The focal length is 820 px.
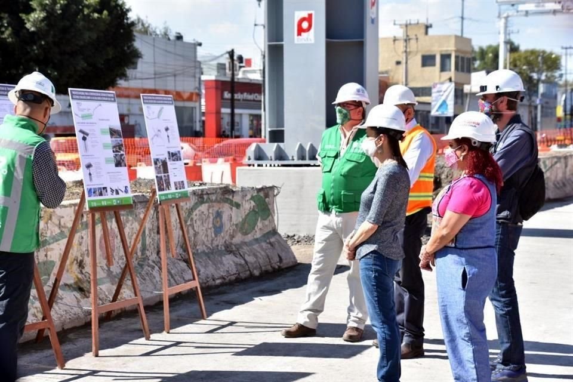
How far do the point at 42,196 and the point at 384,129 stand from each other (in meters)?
2.25

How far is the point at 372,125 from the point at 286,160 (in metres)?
8.35

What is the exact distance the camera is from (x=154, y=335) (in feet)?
24.7

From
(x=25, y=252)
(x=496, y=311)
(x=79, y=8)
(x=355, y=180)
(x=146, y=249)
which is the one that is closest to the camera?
(x=25, y=252)

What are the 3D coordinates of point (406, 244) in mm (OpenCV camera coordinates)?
(981, 436, 6672)

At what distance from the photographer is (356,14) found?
1395cm

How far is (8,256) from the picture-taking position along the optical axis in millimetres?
5000

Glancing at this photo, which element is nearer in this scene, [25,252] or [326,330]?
[25,252]

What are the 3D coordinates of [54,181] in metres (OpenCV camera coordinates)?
(-1.47, -0.06, 5.15)

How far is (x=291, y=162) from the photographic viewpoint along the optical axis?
44.8 feet

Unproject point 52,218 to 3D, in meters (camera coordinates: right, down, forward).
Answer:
(-2.17, 0.26, 7.59)

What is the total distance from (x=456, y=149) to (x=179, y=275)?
490 cm

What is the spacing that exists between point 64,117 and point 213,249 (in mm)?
43999

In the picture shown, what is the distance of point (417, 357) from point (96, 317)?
269cm

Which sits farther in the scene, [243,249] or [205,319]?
[243,249]

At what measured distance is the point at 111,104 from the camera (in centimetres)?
727

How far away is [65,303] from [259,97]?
7283cm

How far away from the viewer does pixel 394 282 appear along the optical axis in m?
6.91

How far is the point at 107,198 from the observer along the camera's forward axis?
7.00 metres

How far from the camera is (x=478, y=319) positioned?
4.91 metres

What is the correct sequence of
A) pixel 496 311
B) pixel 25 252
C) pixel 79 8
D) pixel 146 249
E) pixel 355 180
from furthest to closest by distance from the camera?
pixel 79 8 → pixel 146 249 → pixel 355 180 → pixel 496 311 → pixel 25 252

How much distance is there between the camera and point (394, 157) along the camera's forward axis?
5.41 m

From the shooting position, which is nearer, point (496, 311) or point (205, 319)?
point (496, 311)
